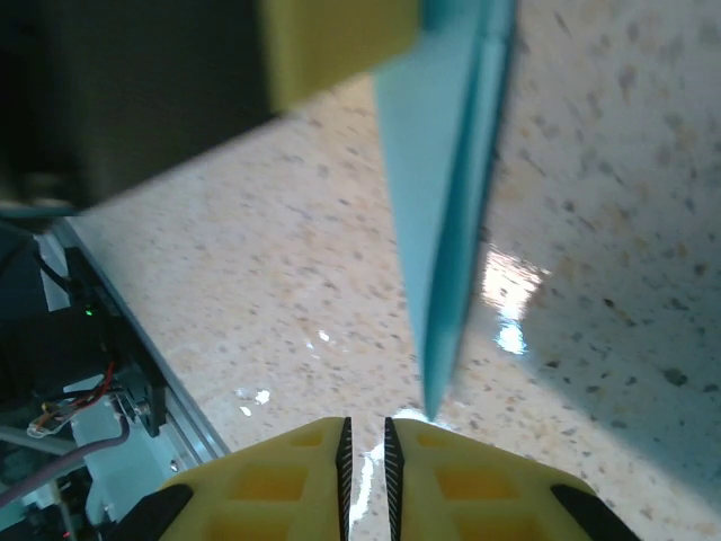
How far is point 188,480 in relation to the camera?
0.064 metres

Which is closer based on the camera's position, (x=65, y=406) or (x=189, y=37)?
(x=189, y=37)

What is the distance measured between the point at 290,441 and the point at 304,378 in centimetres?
10.0

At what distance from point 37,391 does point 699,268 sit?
1.304ft

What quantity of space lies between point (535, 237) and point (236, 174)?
0.124 m

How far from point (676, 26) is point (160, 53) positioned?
0.081 metres

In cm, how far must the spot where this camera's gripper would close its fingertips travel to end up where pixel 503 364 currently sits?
3.8

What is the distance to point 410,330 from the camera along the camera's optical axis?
0.127 meters

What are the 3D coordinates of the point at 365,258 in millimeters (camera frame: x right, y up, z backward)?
(1, 5, -134)

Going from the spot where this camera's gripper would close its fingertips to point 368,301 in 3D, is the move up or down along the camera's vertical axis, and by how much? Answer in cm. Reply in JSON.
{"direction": "up", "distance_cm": 2.6}

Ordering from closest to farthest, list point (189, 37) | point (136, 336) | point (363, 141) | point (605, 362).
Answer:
point (189, 37), point (605, 362), point (363, 141), point (136, 336)

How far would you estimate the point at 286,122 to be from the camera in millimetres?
145

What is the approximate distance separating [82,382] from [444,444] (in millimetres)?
388

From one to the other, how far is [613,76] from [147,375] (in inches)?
12.99

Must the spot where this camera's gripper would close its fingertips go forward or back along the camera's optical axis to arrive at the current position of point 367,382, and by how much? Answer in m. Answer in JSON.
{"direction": "forward", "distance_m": 0.055}

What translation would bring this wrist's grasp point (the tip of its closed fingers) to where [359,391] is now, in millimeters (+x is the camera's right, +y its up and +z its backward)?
(-2, -6, -59)

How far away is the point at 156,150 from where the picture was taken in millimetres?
72

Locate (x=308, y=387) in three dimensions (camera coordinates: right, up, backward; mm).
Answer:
(-22, -45, -176)

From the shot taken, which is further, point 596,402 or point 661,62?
point 596,402

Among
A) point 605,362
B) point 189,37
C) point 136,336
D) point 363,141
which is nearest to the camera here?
point 189,37

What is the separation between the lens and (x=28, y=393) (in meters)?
0.317

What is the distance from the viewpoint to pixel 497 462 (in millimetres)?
69

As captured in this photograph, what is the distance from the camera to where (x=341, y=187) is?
0.439 feet

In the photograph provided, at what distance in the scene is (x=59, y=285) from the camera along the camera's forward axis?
0.421m

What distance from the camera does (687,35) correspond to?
0.069 m

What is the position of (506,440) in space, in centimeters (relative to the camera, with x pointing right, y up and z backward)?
(3.7, -4.2, -11.3)

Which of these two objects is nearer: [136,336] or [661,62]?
[661,62]
